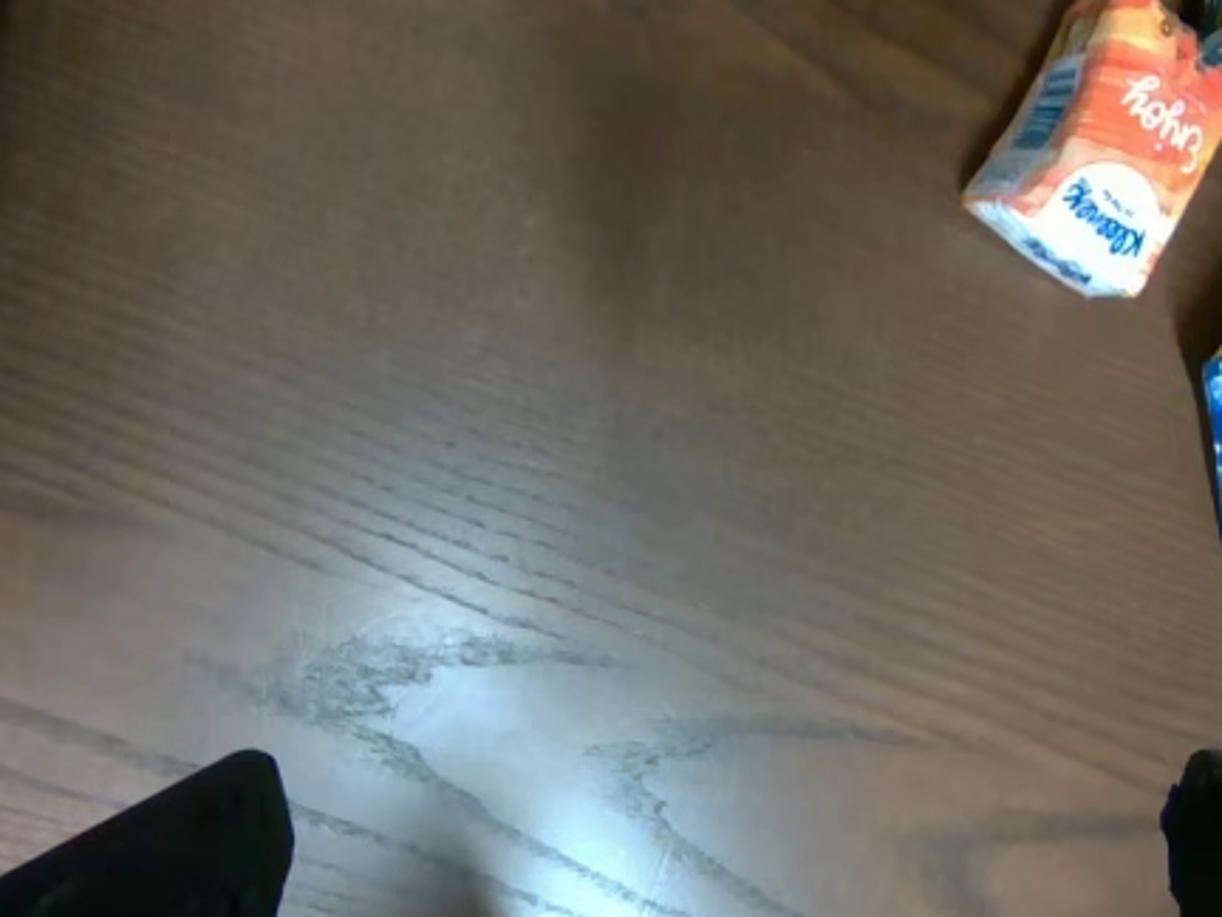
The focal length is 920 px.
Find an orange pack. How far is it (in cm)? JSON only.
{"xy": [1081, 191], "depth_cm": 24.7}
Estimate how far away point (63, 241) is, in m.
0.243
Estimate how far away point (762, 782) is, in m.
0.297
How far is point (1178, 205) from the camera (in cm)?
25.6
